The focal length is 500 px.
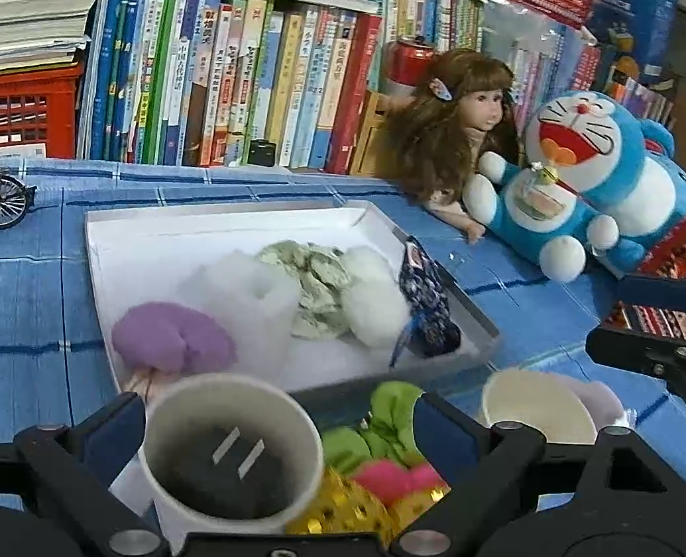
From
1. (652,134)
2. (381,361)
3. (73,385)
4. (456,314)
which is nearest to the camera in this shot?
(73,385)

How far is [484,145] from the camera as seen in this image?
0.64 m

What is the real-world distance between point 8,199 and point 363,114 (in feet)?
1.50

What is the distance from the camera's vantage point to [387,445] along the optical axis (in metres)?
0.28

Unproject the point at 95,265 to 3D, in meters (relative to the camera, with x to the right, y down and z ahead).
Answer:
(-0.191, -0.011, 0.351)

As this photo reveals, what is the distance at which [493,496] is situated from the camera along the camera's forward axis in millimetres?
73

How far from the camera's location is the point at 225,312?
1.065 ft

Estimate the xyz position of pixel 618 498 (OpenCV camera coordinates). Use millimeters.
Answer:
(46, 35, 66)

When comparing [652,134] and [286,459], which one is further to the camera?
[652,134]

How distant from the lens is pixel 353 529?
203mm

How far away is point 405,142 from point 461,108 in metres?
0.09

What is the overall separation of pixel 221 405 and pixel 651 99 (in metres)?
1.01

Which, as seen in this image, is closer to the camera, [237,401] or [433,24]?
[237,401]

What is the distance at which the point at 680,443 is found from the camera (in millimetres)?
393

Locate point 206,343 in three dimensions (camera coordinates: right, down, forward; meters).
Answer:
(-0.085, 0.041, 0.300)

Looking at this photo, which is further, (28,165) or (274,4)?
(274,4)

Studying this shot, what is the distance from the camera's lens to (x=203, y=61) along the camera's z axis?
527 millimetres

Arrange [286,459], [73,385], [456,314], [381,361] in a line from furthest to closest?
1. [456,314]
2. [381,361]
3. [73,385]
4. [286,459]

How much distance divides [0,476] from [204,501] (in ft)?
0.40

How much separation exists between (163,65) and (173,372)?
14.92 inches

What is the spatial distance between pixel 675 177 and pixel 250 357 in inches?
24.05

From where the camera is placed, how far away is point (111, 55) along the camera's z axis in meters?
0.45

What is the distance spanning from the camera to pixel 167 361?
11.11 inches
